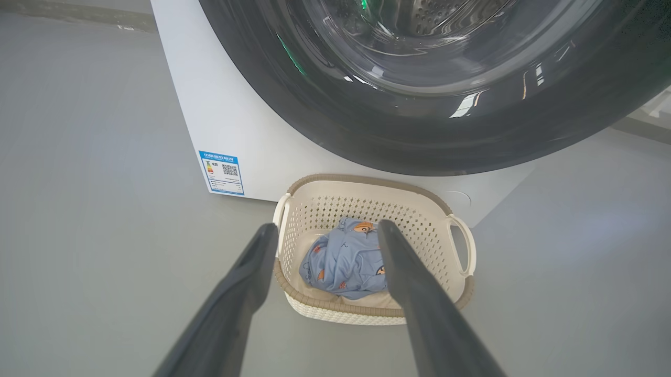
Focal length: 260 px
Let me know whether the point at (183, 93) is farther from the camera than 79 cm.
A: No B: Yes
A
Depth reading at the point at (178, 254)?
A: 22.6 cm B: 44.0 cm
B
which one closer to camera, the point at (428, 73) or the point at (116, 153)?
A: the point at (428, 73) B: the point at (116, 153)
A
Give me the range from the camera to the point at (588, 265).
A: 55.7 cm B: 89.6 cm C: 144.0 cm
A
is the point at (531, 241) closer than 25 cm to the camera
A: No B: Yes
A
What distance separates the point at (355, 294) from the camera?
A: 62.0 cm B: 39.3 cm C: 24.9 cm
B
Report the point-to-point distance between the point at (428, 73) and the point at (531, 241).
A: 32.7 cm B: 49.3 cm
B
